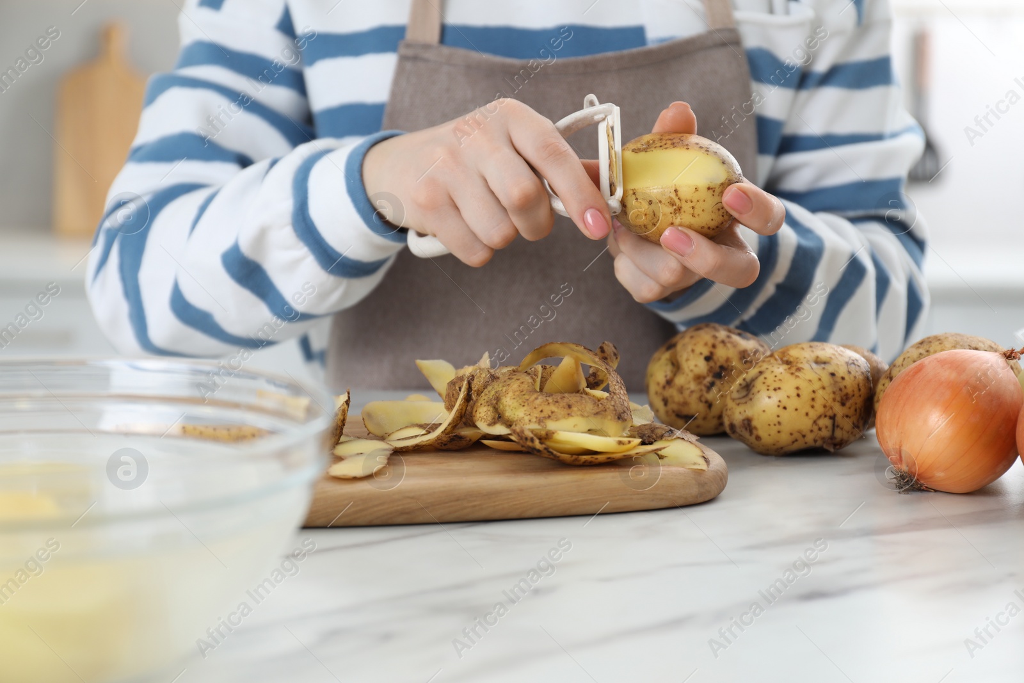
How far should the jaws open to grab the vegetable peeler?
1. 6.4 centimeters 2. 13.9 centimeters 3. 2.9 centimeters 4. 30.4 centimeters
1

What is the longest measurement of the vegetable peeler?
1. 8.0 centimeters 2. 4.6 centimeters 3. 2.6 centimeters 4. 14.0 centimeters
4

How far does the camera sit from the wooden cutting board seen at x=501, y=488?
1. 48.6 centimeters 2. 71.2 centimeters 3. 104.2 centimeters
2

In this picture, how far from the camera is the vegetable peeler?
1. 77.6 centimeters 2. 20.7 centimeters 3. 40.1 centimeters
1

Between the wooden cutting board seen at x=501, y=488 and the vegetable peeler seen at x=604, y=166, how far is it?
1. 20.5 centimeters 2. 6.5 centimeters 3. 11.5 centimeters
1

